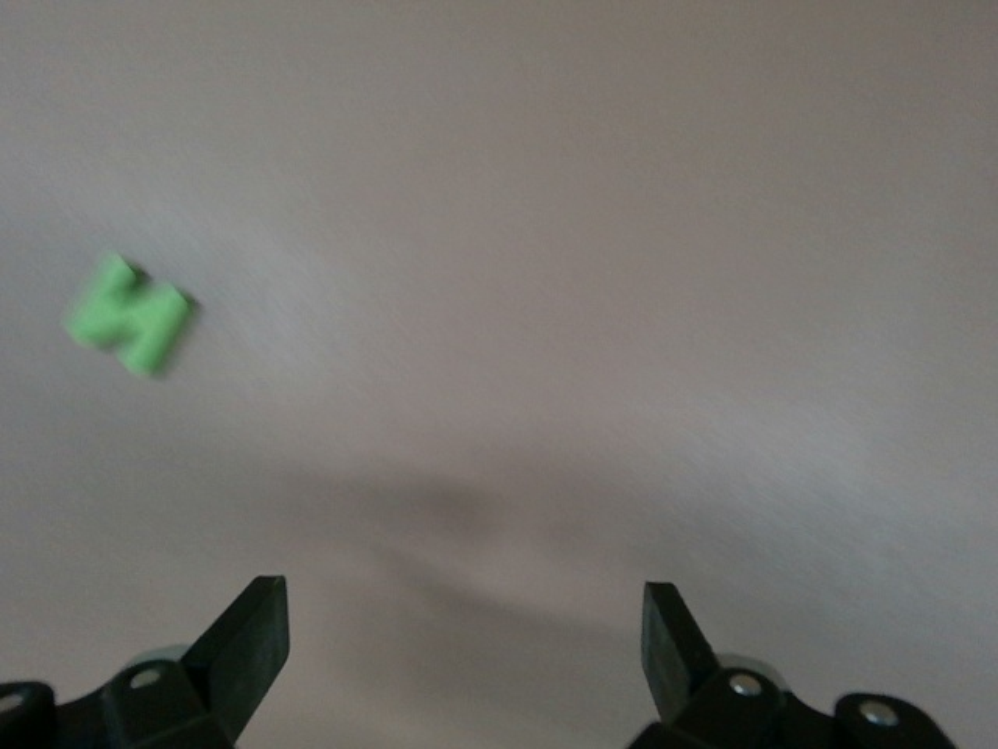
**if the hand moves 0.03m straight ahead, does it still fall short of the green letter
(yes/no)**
Yes

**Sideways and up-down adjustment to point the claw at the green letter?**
Left: 0.117m, up: 0.082m

